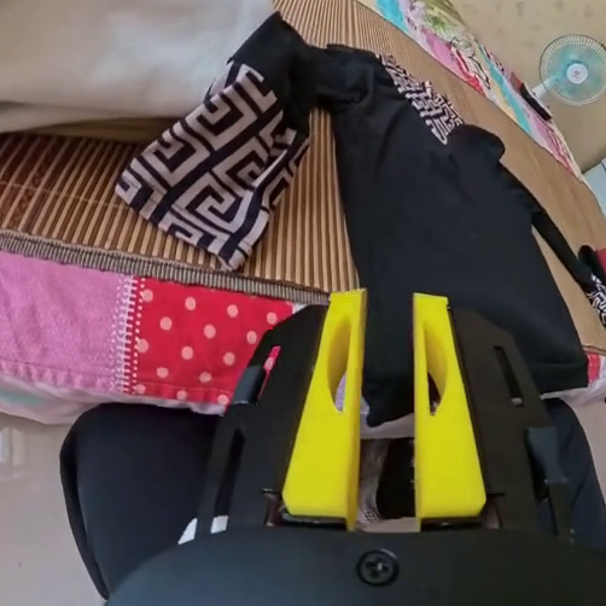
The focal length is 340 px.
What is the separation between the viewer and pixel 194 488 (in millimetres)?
263

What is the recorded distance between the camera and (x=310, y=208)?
34.5 cm

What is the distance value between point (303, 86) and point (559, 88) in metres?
1.81

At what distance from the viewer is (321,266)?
31.9 centimetres

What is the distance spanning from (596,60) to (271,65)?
1856mm

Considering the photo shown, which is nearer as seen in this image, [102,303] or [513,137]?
[102,303]

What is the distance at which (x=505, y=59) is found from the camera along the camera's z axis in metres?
1.36

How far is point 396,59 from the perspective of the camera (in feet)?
2.18

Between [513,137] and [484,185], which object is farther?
[513,137]

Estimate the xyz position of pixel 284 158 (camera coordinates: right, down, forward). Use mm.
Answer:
(-20, -121, 280)

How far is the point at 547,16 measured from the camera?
1062 millimetres

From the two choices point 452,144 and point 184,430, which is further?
point 452,144

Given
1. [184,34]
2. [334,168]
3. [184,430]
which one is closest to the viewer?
[184,34]

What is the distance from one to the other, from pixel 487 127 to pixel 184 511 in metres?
1.04

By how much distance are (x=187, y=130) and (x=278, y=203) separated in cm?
11.7

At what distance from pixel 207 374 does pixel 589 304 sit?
90.5cm

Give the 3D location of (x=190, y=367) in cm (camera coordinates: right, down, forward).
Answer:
(-8.7, 4.7, 25.5)

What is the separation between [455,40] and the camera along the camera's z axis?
1.03 meters

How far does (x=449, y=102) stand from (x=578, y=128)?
1822mm

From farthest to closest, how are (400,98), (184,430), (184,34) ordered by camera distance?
(400,98), (184,430), (184,34)

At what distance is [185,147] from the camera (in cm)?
25.2

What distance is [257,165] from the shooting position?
0.28 meters

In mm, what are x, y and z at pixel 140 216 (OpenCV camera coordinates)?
(-137, -69, 268)
